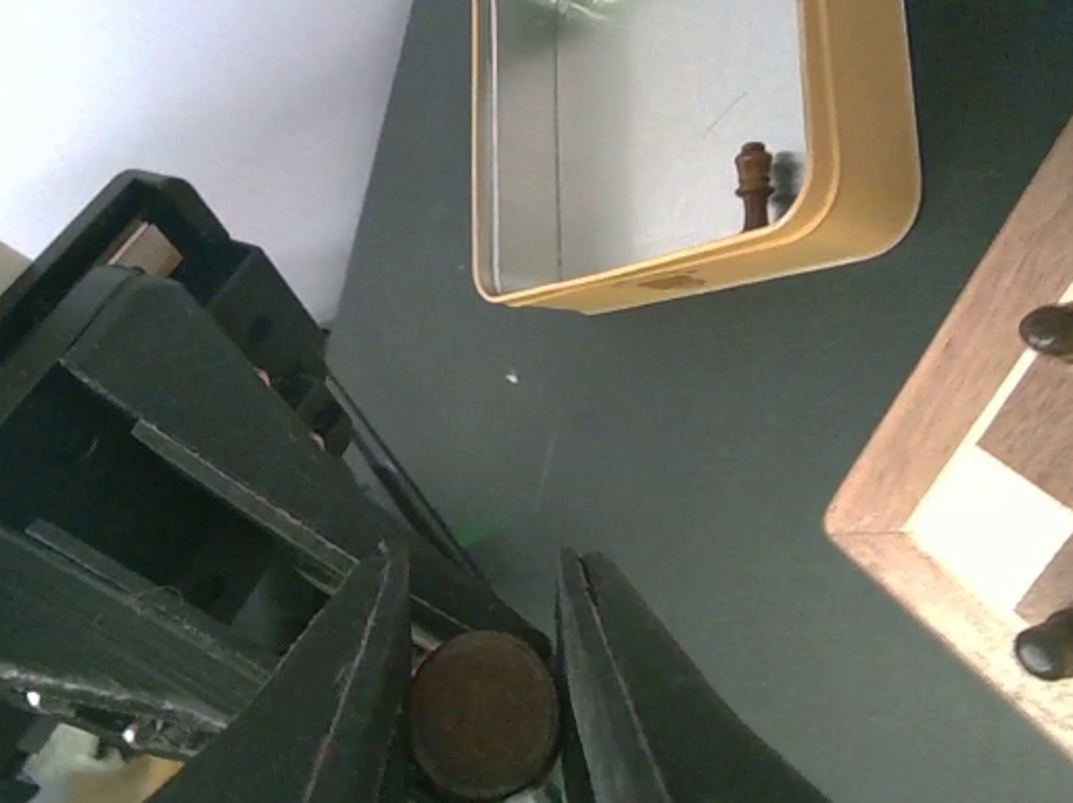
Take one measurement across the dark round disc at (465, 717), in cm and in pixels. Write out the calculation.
Actual size ≈ 1.5 cm
Edges: (410, 717), (558, 717)
Apparent size = 558 - 410 = 148 px
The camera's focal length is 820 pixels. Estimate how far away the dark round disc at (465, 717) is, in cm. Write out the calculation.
Depth = focal length * actual size / apparent size = 820 * 1.5 / 148 = 8.3 cm
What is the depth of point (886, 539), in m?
0.238
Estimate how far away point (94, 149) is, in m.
0.613
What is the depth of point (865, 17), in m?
0.258
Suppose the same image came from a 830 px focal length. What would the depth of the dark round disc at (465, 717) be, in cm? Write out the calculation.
Depth = focal length * actual size / apparent size = 830 * 1.5 / 148 = 8.4 cm
